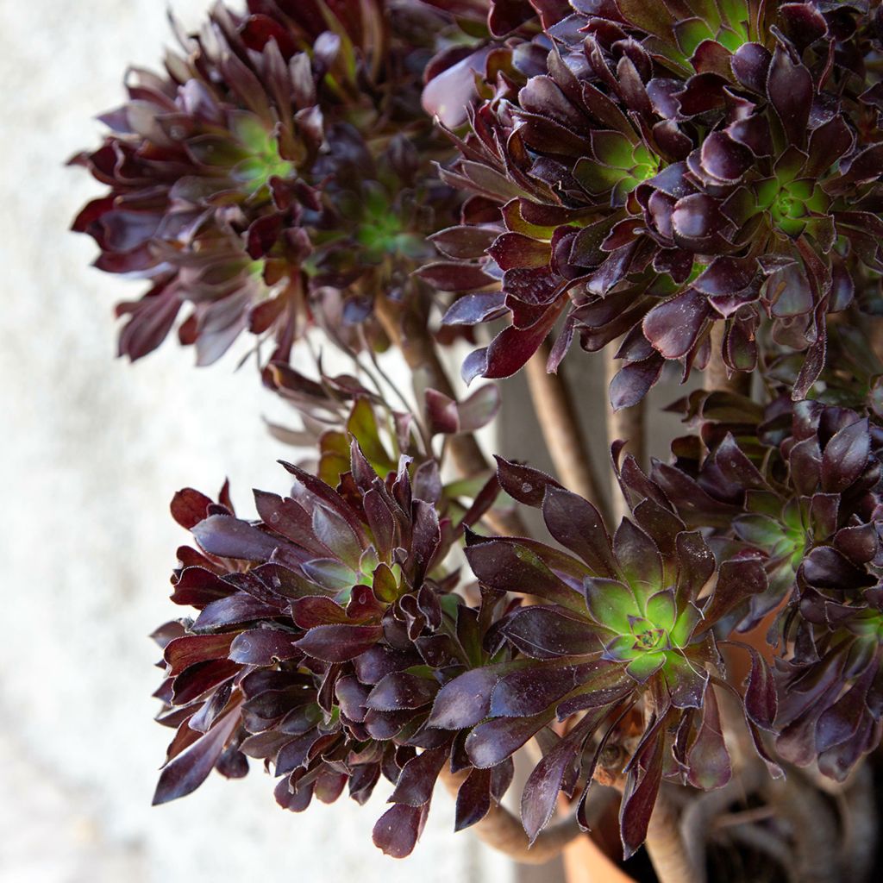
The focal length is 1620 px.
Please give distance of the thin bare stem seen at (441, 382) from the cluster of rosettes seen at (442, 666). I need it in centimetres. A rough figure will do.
27 centimetres
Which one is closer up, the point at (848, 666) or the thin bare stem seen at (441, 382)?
the point at (848, 666)
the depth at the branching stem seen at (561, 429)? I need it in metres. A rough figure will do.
1.00 metres
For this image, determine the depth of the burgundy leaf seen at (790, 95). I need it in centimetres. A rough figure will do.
67 centimetres
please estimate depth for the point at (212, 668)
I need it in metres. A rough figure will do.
0.74 metres
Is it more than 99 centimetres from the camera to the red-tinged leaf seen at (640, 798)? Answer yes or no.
no
